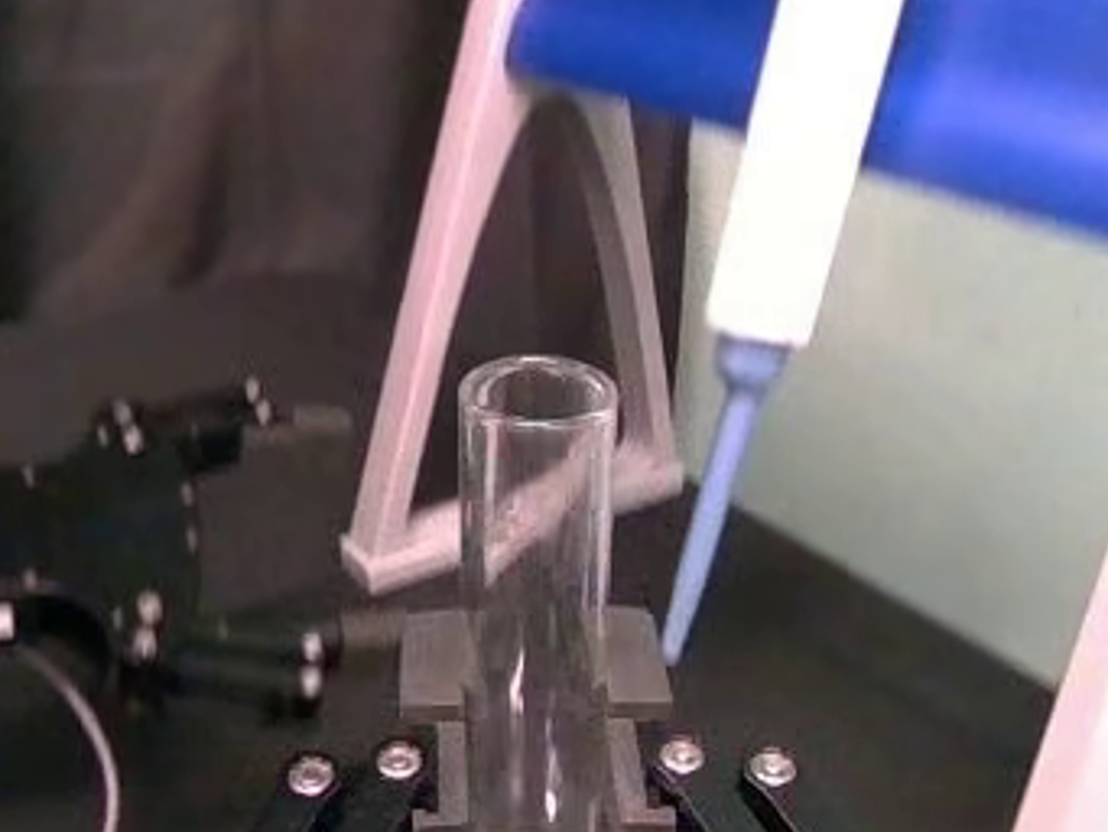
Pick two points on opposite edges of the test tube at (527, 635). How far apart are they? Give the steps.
Real span ~ 1.4 cm
Opposite edges: (472, 635), (599, 635)
Apparent span = 599 - 472 = 127 px
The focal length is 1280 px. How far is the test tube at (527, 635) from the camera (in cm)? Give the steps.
Depth = focal length * real span / apparent span = 1280 * 1.4 / 127 = 14.1 cm
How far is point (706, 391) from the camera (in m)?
0.97
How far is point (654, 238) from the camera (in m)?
0.94
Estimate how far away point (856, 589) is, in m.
0.53
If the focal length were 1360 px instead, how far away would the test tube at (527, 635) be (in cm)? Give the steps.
Depth = focal length * real span / apparent span = 1360 * 1.4 / 127 = 15.0 cm
